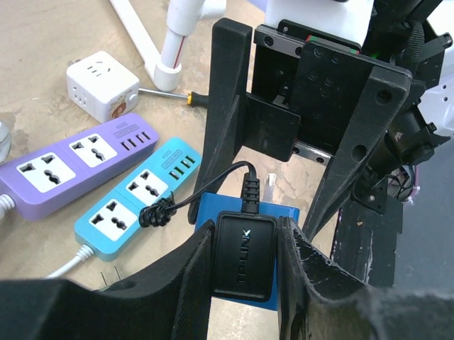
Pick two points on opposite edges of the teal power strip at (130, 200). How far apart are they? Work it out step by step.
Actual size ≈ 15.7 cm
Edges: (89, 246), (184, 143)
Size in pixels = √((184 - 89)² + (246 - 143)²) = 140 px
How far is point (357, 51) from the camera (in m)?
0.165
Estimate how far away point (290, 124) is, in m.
0.206
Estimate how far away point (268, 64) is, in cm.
19.6
